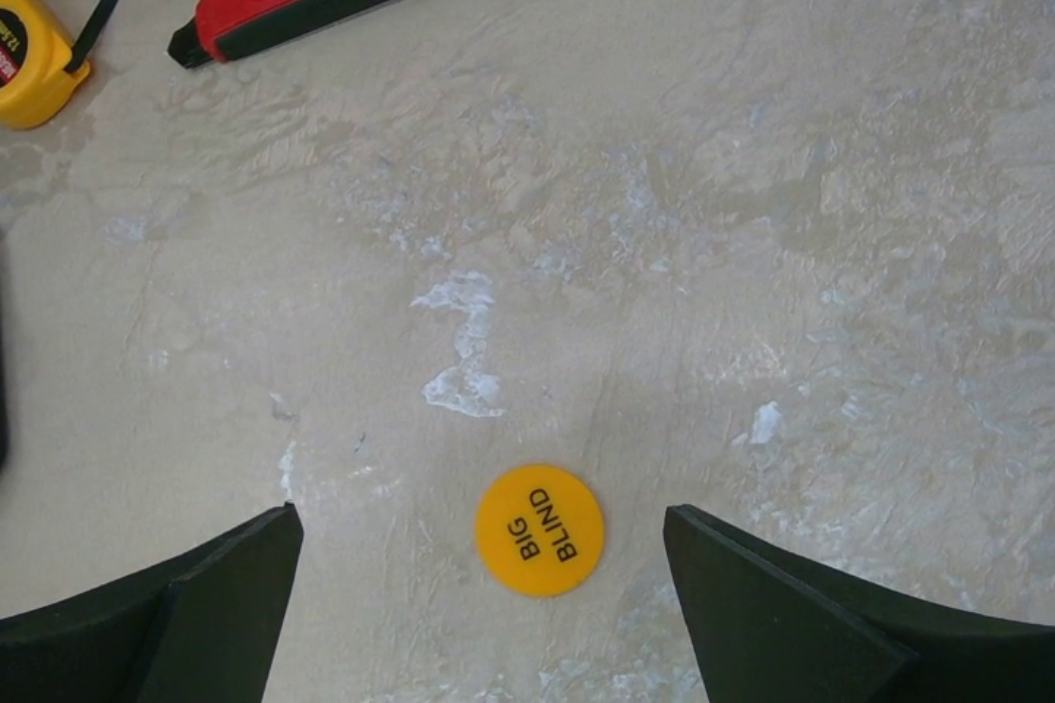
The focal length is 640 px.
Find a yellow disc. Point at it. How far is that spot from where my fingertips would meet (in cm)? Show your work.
Where the fingertips would meet: pixel (481, 516), depth ≈ 14.6 cm
Yellow disc: pixel (538, 513), depth ≈ 24.1 cm
Forward = object depth − fingertip depth = 24.1 − 14.6 = 9.5 cm
Right of the fingertips ≈ 2.0 cm
Down from the fingertips ≈ 2.2 cm
Straight-line distance = √(forward² + right² + down²) = √(9.5² + 2.0² + 2.2²) = 10.0 cm
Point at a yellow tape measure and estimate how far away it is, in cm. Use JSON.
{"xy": [16, 69], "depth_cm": 28.1}
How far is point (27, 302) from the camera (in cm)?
29.3
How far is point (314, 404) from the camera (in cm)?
26.4
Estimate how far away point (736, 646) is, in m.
0.10
